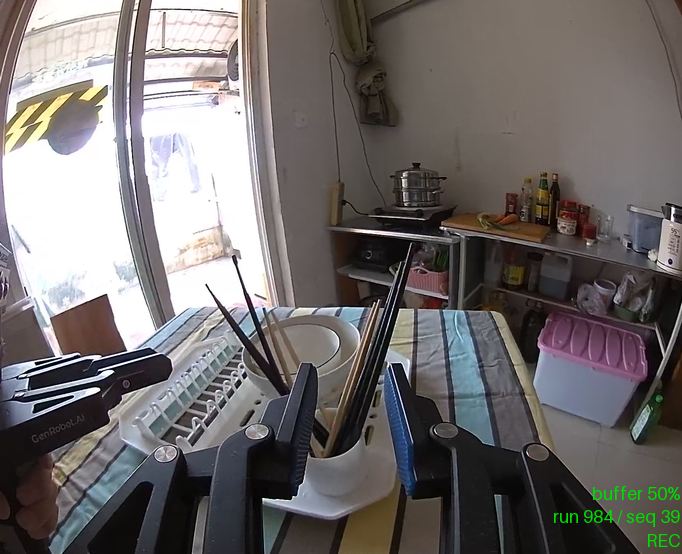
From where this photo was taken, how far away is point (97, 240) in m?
0.969m

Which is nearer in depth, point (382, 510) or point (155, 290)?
point (382, 510)

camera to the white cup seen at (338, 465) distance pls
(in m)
0.223m

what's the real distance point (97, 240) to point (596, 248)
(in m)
2.010m

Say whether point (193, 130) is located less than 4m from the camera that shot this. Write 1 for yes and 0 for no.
1

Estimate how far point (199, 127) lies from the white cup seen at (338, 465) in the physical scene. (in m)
3.176m

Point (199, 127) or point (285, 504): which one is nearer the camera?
point (285, 504)

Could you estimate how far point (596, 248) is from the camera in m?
0.882m

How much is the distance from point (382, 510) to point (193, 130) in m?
3.169m

